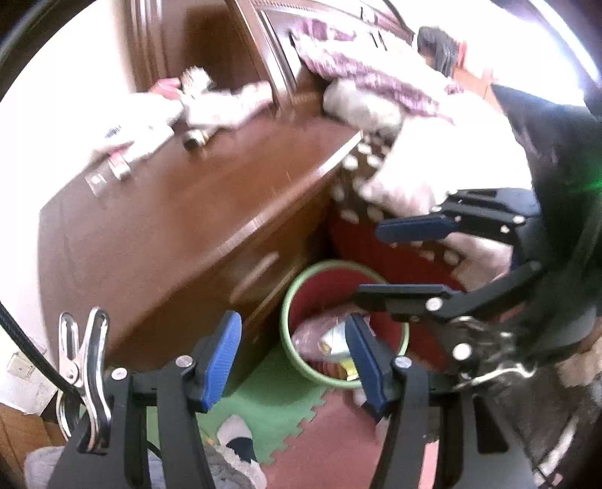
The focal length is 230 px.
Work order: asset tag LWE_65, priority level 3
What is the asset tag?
LWE_65
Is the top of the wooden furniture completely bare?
No, there are several small items on it.
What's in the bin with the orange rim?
The rim is green; it holds some trash.
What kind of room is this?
It looks like a bedroom.
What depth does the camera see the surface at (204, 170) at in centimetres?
23.5 cm
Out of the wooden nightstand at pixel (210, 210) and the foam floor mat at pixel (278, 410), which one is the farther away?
the foam floor mat
